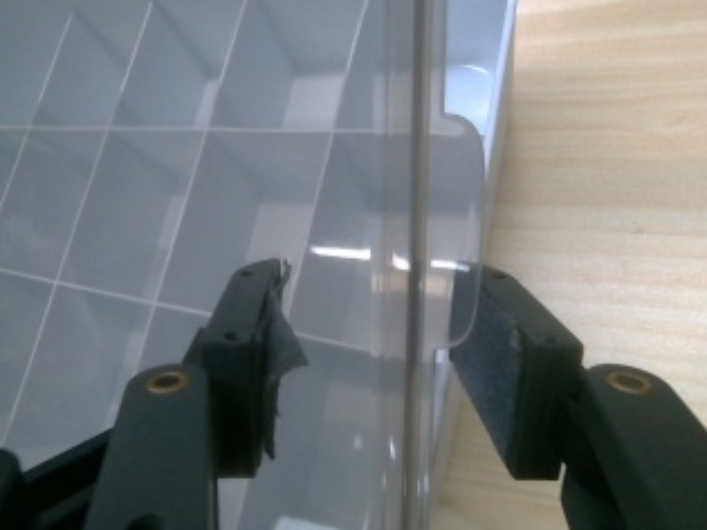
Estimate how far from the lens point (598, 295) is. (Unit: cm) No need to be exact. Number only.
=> 20
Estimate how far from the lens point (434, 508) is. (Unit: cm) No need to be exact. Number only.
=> 20
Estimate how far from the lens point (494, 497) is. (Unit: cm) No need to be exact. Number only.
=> 19
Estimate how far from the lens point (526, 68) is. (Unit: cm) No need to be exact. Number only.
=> 23
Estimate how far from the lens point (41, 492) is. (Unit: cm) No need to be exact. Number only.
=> 6
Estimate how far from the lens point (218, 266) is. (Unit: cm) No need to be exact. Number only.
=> 25
